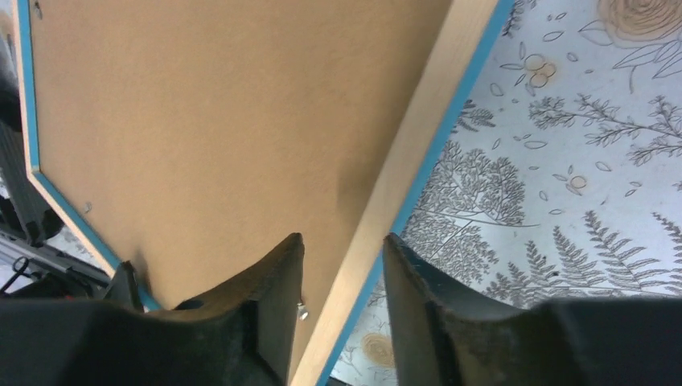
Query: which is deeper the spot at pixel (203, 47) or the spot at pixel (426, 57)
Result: spot at pixel (203, 47)
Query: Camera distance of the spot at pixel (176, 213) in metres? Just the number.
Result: 0.263
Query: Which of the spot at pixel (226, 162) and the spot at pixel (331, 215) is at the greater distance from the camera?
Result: spot at pixel (226, 162)
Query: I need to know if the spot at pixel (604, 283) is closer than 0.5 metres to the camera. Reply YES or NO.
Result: YES
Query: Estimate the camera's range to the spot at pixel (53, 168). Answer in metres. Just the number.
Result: 0.389
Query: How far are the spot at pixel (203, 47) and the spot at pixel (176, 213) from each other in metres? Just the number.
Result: 0.123
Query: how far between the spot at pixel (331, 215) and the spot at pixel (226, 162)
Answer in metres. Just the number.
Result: 0.084
